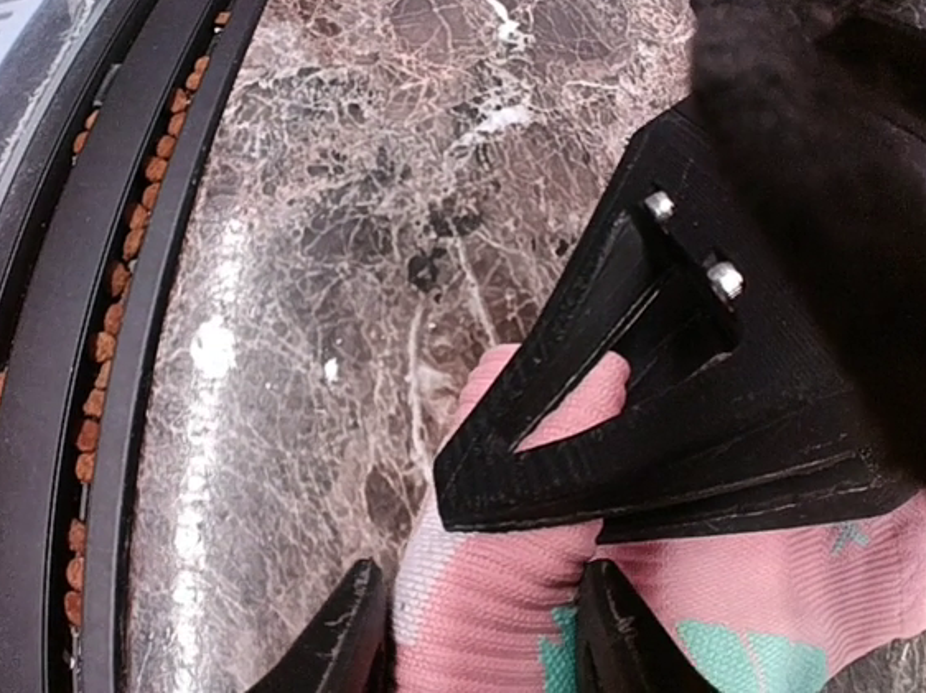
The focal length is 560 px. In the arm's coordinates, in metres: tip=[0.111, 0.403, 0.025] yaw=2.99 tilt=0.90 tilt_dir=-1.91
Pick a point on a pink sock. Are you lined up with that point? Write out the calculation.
Pink sock: pixel (775, 609)
Where the gripper would land if lowered vertically: (485, 584)
Offset right in the picture ≈ 0.061 m
Offset up in the picture ≈ -0.012 m
Picture right, in the arm's axes = (cos(yaw), sin(yaw)) = (cos(2.99), sin(2.99)) = (-0.989, 0.151)
Picture up, in the arm's axes = (-sin(yaw), cos(yaw)) = (-0.151, -0.989)
Move = offset right × picture right + offset up × picture up = 0.061 × (-0.989, 0.151) + (-0.012) × (-0.151, -0.989) = (-0.059, 0.021) m
Goal = tip + move = (0.111, 0.403) + (-0.059, 0.021) = (0.052, 0.424) m
Distance to move = √((-0.059)² + 0.021²) = 0.063 m
Lined up (within 0.02 m)? 0.063 ≥ 0.02, so no
